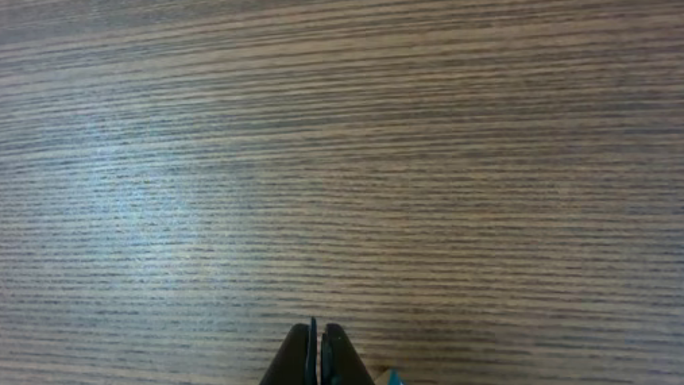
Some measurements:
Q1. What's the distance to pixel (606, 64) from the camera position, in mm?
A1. 123

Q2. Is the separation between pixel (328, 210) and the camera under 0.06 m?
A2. No.

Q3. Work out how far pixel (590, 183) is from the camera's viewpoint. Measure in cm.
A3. 11.9

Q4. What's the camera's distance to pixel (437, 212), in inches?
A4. 4.9

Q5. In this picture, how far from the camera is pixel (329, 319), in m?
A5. 0.124

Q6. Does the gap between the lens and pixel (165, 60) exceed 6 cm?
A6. Yes.

